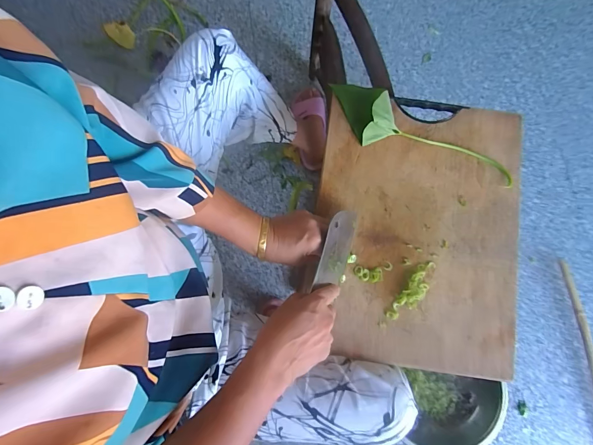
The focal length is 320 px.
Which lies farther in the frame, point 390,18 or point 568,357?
point 390,18

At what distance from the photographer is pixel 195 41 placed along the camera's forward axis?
51.0 centimetres

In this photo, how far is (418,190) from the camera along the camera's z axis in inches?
19.35

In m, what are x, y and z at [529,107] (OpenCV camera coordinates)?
(0.675, -0.331, 0.938)

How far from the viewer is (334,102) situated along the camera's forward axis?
508 mm

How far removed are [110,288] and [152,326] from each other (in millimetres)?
75

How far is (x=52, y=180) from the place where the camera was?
0.196 metres

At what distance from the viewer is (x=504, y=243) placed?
18.63 inches

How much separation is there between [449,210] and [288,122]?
0.399 metres

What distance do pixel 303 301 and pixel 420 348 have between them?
0.211 m

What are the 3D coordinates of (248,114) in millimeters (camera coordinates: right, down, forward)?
(-90, -205, 615)

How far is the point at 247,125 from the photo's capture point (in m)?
0.648

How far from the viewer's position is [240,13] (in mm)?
999

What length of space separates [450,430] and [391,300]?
495mm

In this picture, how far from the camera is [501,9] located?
0.997 m

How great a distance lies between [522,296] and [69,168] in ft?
3.242

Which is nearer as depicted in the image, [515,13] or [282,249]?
[282,249]

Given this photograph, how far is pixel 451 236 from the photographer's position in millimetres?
475

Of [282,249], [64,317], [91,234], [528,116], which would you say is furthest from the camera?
[528,116]

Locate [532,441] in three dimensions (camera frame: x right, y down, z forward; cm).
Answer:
(55.6, 51.6, 76.4)

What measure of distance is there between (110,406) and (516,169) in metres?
0.582

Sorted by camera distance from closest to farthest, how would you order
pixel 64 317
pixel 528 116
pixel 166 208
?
pixel 64 317 < pixel 166 208 < pixel 528 116
